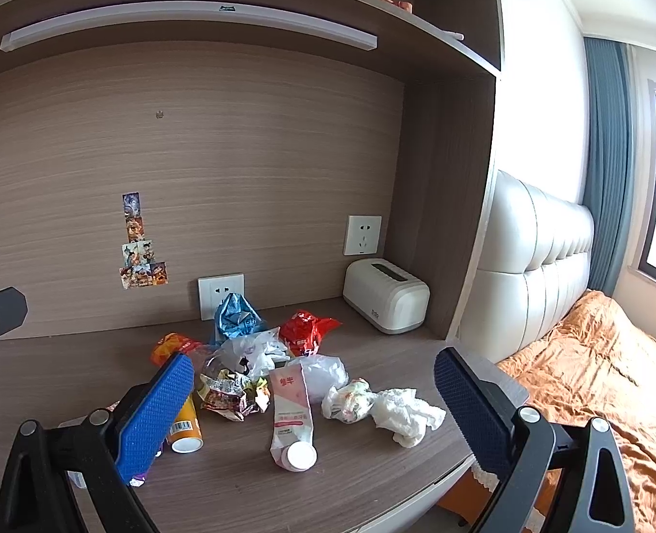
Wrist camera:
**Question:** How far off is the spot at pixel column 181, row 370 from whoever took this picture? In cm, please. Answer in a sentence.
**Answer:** The estimated depth of the spot at pixel column 181, row 370 from the camera is 9.5 centimetres.

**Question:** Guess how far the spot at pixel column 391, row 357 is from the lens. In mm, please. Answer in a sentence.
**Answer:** In camera coordinates, the spot at pixel column 391, row 357 has a depth of 478 millimetres.

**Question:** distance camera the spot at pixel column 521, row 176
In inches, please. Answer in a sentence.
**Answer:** The estimated depth of the spot at pixel column 521, row 176 from the camera is 35.0 inches.

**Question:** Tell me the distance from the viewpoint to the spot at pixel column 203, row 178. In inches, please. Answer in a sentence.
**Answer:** The estimated depth of the spot at pixel column 203, row 178 from the camera is 16.9 inches.

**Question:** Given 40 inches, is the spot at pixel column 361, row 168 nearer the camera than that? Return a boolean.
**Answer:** true

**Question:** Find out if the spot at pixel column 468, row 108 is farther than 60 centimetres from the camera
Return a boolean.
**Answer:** false

